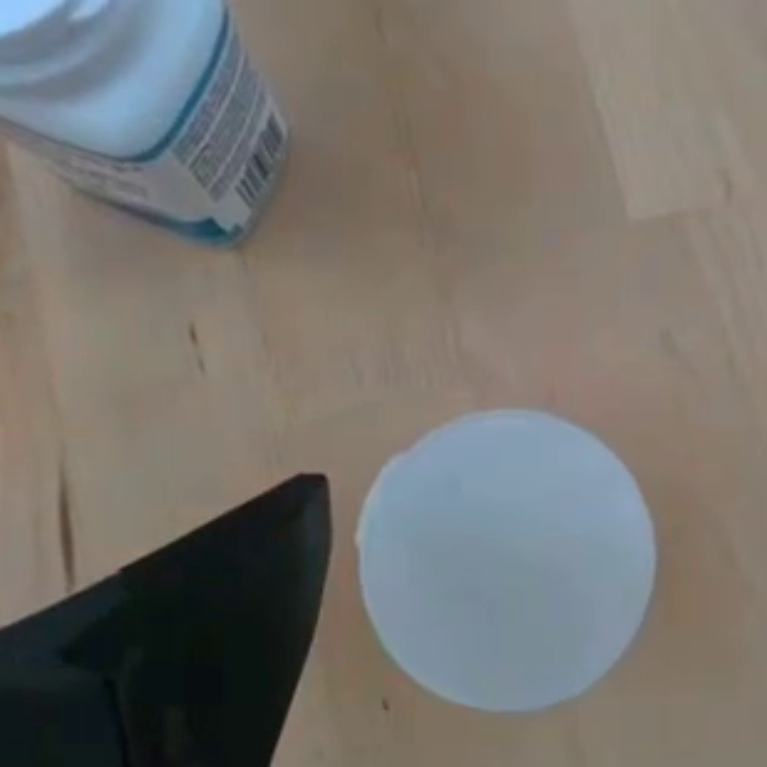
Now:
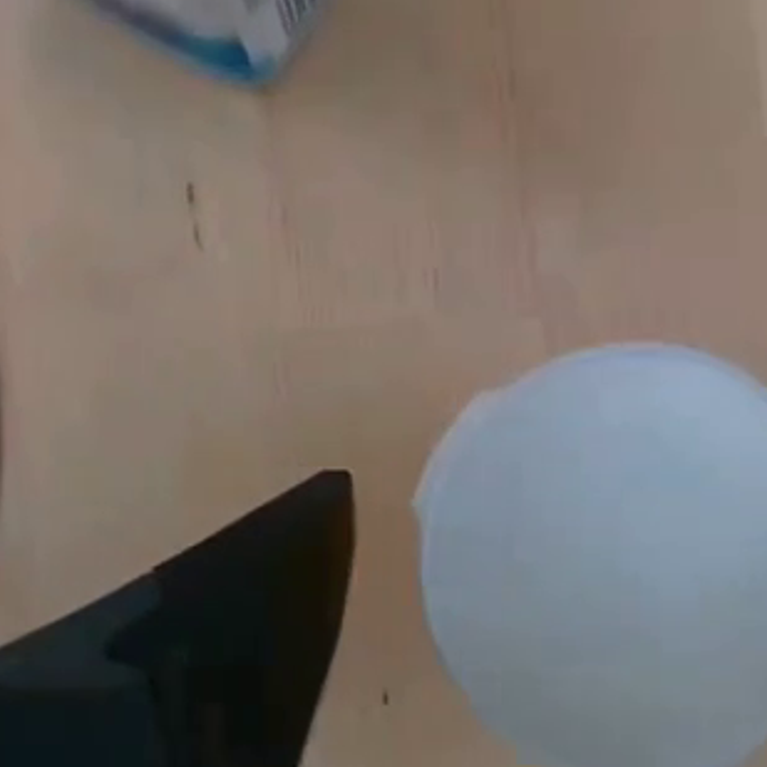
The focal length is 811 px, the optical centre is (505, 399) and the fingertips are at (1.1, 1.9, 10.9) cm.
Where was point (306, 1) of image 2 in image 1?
[261, 180]
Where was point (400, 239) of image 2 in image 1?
[355, 344]
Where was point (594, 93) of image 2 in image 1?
[491, 210]
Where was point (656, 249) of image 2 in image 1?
[554, 323]
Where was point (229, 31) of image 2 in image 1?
[204, 215]
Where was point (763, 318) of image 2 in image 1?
[647, 365]
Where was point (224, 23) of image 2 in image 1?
[199, 211]
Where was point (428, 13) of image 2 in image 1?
[356, 170]
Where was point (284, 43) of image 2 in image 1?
[248, 213]
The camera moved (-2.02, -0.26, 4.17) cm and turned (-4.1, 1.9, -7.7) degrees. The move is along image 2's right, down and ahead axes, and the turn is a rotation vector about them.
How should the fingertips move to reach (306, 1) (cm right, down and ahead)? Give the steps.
Same point in image 1: (261, 180)
Lens distortion: small
With the camera's turn undone = (261, 180) rotated by (4.1, -1.9, 7.7) degrees = (262, 80)
Parallax in y = 80 - 1 = 79 px
Pixels from centre = 80 - 399 = -319 px
Depth = (focal length × move down - pixels from centre × move ahead) / parallax = (811 × (-0.26) - (-319) × 4.17) / 79 = (-210.86 - (-1330.23)) / 79 = 1119.37 / 79 = 14.2 cm
Right of the camera = (x - centre x) × depth / focal length = (306 - 505) × 14.2 / 811 = -3.5 cm
Down from the camera = (y - centre y) × depth / focal length = (1 - 399) × 14.2 / 811 = -7.0 cm
From the fingertips = (right, down, depth) - fingertips = (-3.5, -7.0, 14.2) - (1.1, 1.9, 10.9) = (-4.6, -8.9, 3.3) cm
Between the fingers? no
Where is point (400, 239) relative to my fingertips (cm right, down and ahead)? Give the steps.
Same point in image 1: (355, 344)
Lens distortion: small
With the camera's turn undone = (355, 344) rotated by (4.1, -1.9, 7.7) degrees = (339, 263)
Parallax in x = 339 - 400 = -61 px
Pixels from centre = 339 - 505 = -166 px
Depth = (focal length × move right - pixels from centre × move ahead) / parallax = (811 × (-2.02) - (-166) × 4.17) / (-61) = (-1638.22 - (-692.22)) / (-61) = -946 / (-61) = 15.5 cm
Right of the camera = (x - centre x) × depth / focal length = (400 - 505) × 15.5 / 811 = -2.0 cm
Down from the camera = (y - centre y) × depth / focal length = (239 - 399) × 15.5 / 811 = -3.1 cm
From the fingertips = (right, down, depth) - fingertips = (-2.0, -3.1, 15.5) - (1.1, 1.9, 10.9) = (-3.1, -5.0, 4.6) cm
Between the fingers? no
